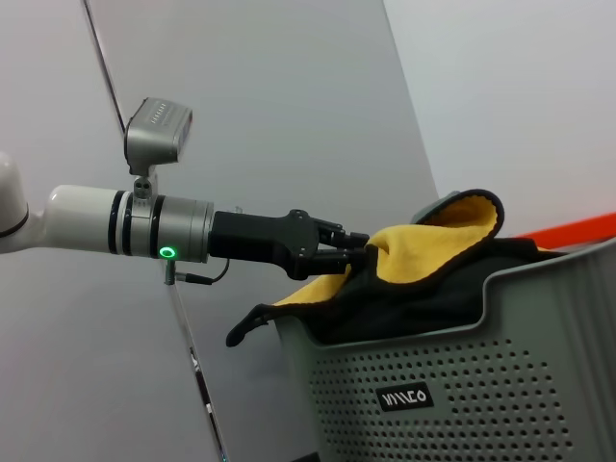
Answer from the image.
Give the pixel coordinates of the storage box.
(462, 376)
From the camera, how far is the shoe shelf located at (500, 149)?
The camera can't see the shoe shelf from here.
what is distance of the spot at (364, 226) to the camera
Roughly 74.5 cm.
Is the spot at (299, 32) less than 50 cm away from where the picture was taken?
No.
